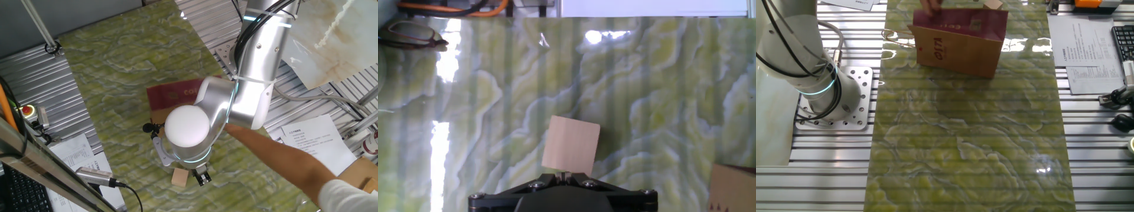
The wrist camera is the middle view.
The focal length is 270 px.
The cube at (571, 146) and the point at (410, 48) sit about 22.6 centimetres from each other.
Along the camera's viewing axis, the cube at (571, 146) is 25.2 centimetres out.
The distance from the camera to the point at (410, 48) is 31.6 centimetres.
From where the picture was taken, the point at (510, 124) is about 30.7 centimetres away.
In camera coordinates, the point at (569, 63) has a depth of 31.1 centimetres.
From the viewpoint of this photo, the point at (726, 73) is 30.5 centimetres away.
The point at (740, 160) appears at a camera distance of 29.8 centimetres.
